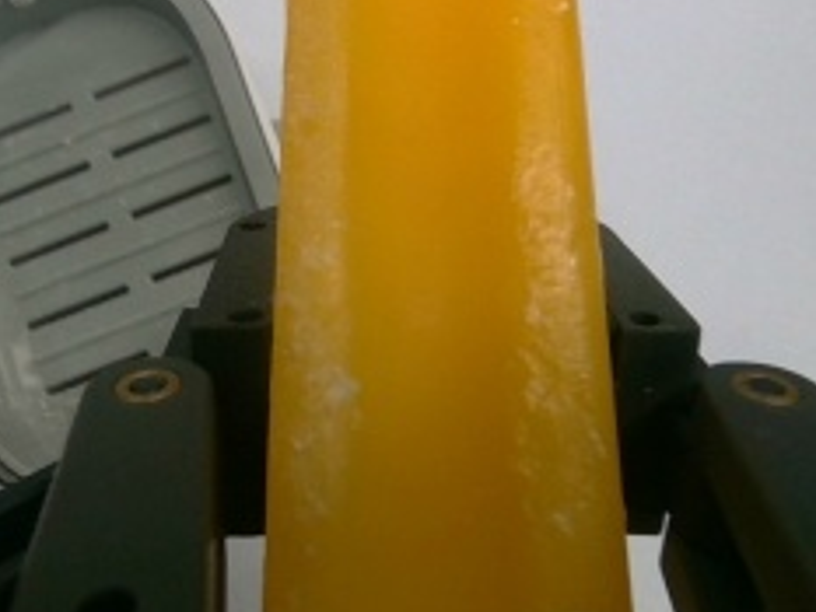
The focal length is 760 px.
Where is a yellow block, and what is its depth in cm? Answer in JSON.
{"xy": [450, 599], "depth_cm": 6.9}
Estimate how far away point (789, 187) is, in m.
0.26
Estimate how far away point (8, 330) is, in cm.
17.6
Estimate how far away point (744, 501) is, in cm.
6.5
